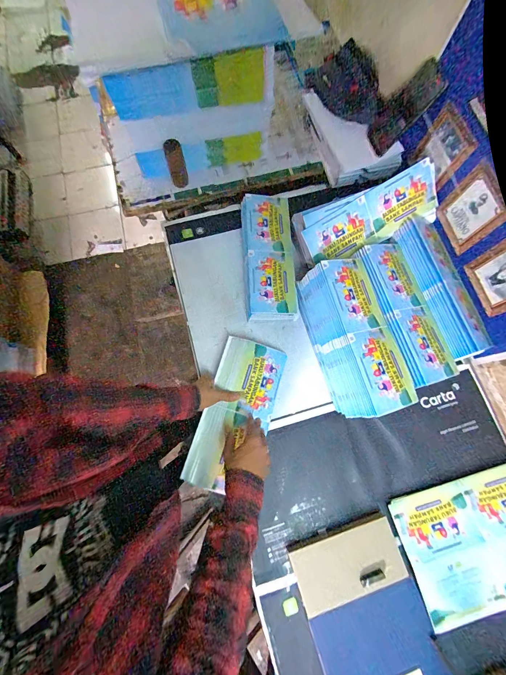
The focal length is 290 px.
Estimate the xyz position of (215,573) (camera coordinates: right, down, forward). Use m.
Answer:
(-0.049, 0.304, 0.371)

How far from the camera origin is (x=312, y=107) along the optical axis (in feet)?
2.64

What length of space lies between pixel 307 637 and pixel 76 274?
185.5 cm

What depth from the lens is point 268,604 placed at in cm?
55.2

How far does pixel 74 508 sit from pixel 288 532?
43.1 cm

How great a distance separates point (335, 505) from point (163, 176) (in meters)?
0.87

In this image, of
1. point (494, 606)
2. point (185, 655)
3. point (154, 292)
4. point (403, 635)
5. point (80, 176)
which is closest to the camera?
point (185, 655)

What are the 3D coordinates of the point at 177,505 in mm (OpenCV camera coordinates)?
(-140, 310, 531)

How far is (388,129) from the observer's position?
0.68 metres

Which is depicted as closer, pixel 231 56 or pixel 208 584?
pixel 208 584

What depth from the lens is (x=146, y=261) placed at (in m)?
1.68

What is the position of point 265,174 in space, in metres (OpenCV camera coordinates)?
(0.035, -0.438, 0.771)

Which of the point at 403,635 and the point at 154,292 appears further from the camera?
the point at 154,292

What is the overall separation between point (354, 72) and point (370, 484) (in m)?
1.00

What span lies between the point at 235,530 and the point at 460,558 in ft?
1.55

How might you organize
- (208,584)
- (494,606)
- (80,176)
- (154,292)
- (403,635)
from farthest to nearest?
(80,176)
(154,292)
(403,635)
(494,606)
(208,584)

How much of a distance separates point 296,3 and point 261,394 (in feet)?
4.95

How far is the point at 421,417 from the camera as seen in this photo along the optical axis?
0.65 meters

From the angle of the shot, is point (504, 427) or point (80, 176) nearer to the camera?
point (504, 427)

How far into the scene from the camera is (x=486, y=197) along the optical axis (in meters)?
0.56

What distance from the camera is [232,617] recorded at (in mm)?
347

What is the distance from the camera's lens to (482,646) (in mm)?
575

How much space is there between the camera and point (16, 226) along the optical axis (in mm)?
1654
